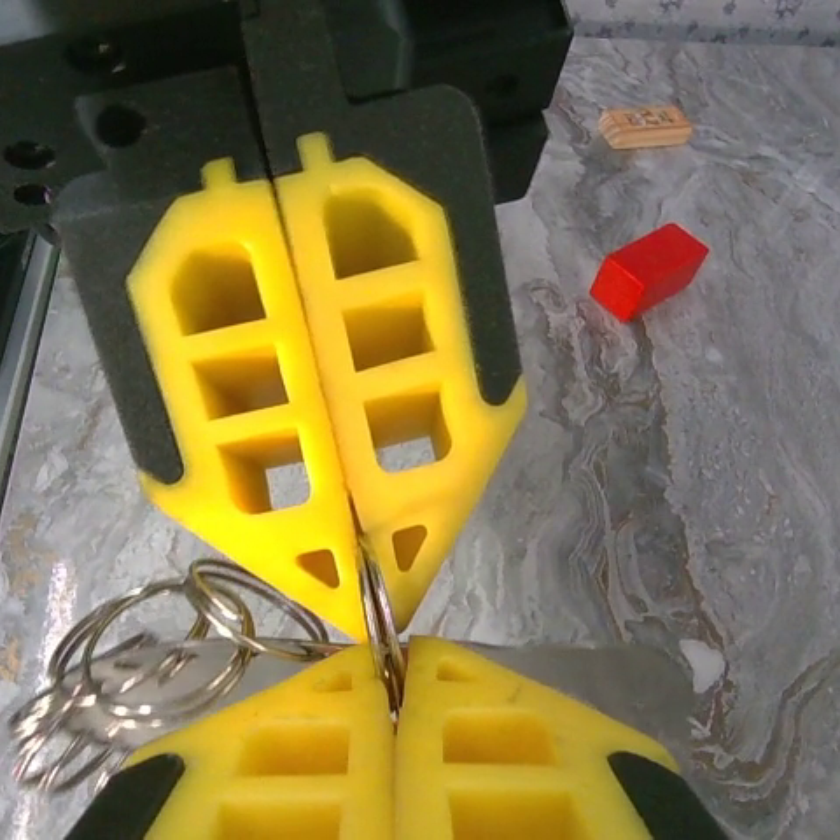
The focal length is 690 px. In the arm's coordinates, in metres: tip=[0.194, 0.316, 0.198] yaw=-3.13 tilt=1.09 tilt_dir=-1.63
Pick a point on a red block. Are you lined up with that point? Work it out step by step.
Red block: pixel (658, 263)
Where the gripper would land, going straight down: (331, 831)
Error right in the image ≈ 0.172 m
Error up in the image ≈ 0.268 m
Image right, in the arm's axes = (cos(yaw), sin(yaw)) = (cos(-3.13), sin(-3.13)) = (-1.000, -0.012)
Image up, in the arm's axes = (-sin(yaw), cos(yaw)) = (0.012, -1.000)
Move = error right * image right + error up * image up = 0.172 * (-1.000, -0.012) + 0.268 * (0.012, -1.000) = (-0.169, -0.270) m
Target = tip + move = (0.194, 0.316) + (-0.169, -0.270) = (0.025, 0.046) m
Length of the move = sqrt((-0.169)^2 + (-0.270)^2) = 0.319 m
Lined up (within 0.02 m)? 0.319 >= 0.02, so no
